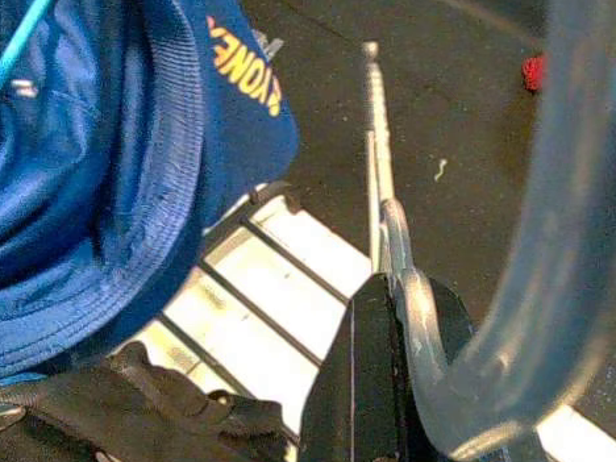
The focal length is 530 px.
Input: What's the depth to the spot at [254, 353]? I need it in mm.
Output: about 907 millimeters
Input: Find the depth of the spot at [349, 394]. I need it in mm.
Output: about 70 millimeters
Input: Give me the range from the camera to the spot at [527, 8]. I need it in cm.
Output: about 7.0 centimeters
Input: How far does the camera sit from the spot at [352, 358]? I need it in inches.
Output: about 3.0 inches
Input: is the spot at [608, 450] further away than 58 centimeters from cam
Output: yep
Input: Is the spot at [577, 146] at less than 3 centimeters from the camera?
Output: nope
